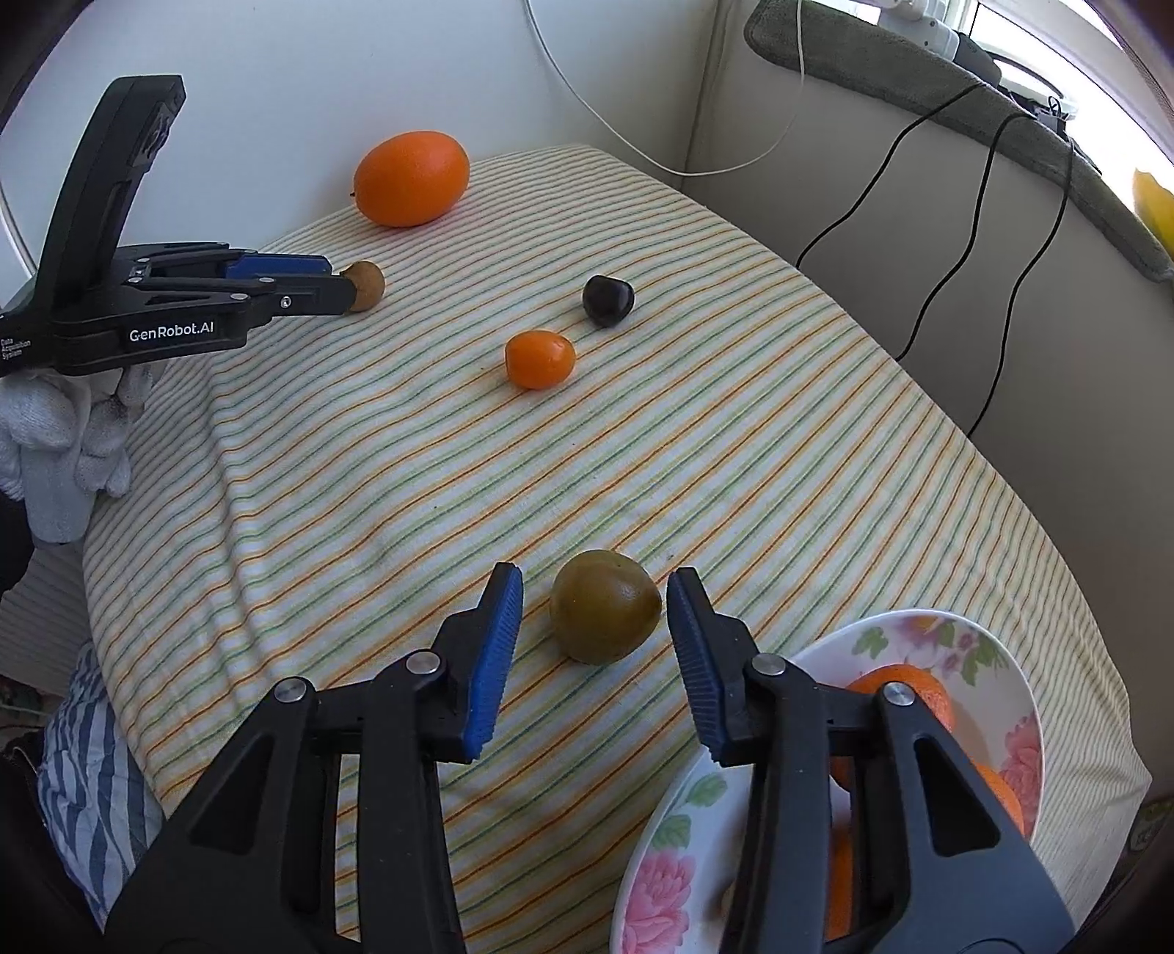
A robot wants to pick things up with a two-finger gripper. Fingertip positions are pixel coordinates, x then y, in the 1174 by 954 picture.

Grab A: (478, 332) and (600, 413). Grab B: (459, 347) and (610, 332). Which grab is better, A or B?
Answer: A

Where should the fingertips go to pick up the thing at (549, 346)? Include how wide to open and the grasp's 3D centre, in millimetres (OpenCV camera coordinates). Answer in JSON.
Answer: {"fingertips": [[452, 367], [630, 366]], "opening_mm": 74, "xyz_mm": [-20, -40, 183]}

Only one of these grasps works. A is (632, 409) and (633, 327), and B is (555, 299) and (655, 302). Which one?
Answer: B

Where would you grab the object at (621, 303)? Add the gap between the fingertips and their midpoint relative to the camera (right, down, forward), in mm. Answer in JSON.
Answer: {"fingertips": [[565, 299], [649, 307]], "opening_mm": 40, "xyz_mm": [8, -77, 207]}

